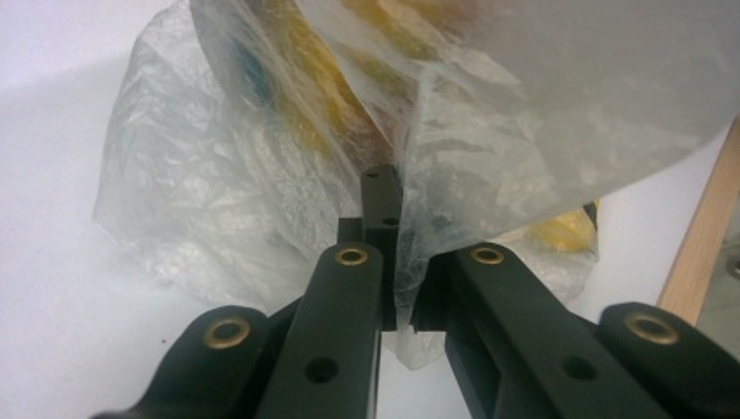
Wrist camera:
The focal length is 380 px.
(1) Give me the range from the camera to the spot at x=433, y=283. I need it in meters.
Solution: Somewhere near 0.082 m.
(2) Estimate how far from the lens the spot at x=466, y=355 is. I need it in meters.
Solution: The camera is 0.071 m from the spot at x=466, y=355.
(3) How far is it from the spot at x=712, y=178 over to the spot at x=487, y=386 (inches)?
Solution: 11.6 in
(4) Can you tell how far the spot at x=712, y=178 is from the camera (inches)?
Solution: Estimated at 10.2 in.
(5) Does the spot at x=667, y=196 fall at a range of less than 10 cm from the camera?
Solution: No
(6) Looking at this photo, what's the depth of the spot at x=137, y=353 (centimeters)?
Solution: Roughly 14.2 cm.
